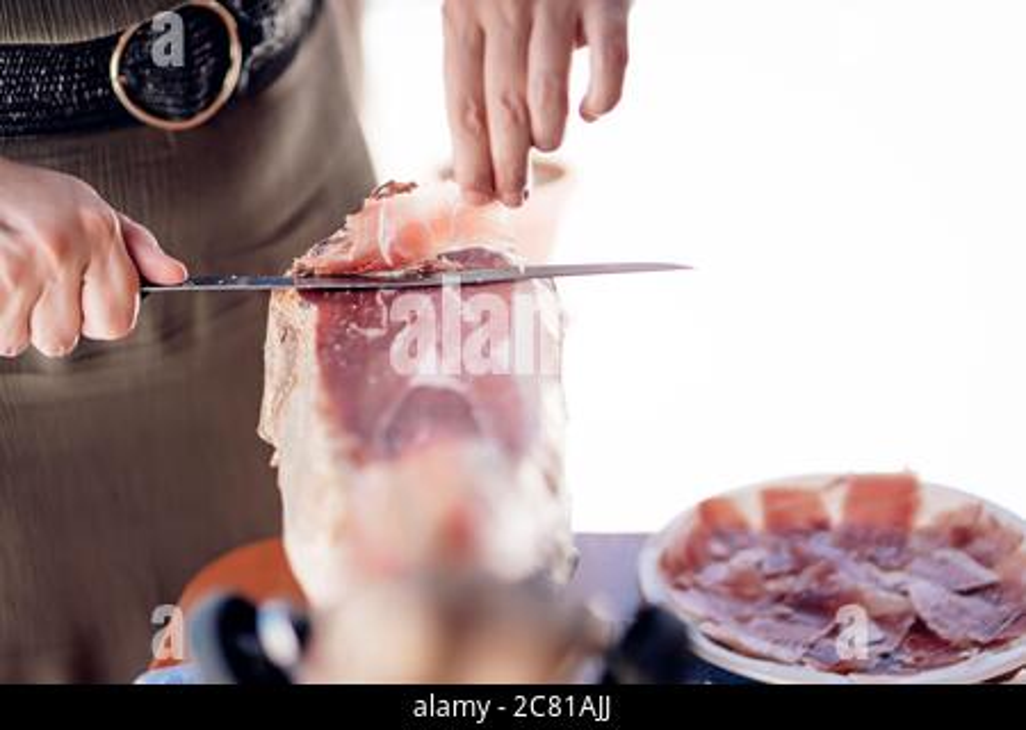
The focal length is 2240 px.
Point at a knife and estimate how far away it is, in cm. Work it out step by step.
Position in the image: (397, 277)
Endpoints: (142, 290), (689, 268)
Apparent size = √((689 - 142)² + (290 - 268)²) = 547 px
True size ≈ 29.0 cm
Depth = focal length · true size / apparent size = 2240 · 29.0 / 547 = 118.8 cm
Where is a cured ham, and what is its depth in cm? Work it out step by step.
Position in the image: (416, 407)
Endpoints: (411, 188), (420, 566)
Apparent size = √((420 - 411)² + (566 - 188)²) = 378 px
True size ≈ 19.3 cm
Depth = focal length · true size / apparent size = 2240 · 19.3 / 378 = 114.4 cm
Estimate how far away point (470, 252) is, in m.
1.227
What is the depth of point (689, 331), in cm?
123.0
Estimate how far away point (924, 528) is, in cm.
130.6
